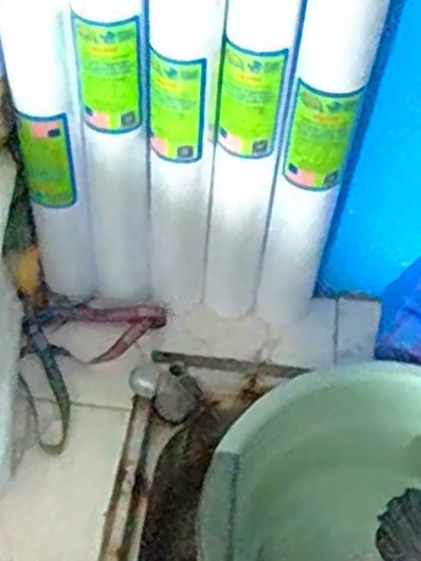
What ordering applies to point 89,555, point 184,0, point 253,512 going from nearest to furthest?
1. point 184,0
2. point 89,555
3. point 253,512

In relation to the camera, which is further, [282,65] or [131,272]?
[131,272]

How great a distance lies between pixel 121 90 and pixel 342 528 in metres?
0.50

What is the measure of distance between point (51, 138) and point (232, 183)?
175 millimetres

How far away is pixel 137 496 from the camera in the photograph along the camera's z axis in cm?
75.0

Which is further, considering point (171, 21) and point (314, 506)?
point (314, 506)

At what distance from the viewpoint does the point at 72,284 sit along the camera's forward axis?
0.88 metres

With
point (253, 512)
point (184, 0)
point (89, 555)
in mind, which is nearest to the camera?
point (184, 0)

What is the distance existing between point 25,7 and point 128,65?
9.4 centimetres

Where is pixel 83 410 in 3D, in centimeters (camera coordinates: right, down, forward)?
(-13.0, 13.3, 80.7)

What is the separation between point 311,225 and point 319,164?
0.451ft

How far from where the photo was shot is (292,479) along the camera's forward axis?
0.85 metres

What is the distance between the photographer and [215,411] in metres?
0.84

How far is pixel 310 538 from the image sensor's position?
84.3 cm

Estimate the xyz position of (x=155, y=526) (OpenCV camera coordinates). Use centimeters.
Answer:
(-6.2, 27.7, 88.5)

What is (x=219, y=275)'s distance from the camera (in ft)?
2.87

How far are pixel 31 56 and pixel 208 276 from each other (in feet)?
1.00

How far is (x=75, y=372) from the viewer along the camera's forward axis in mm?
830

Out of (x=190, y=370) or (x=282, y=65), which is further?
(x=190, y=370)

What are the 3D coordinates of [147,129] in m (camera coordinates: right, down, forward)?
(-0.057, -0.134, 0.722)

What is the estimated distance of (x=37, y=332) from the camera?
0.85 meters

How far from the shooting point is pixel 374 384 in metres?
0.82

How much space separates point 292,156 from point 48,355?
0.33 meters
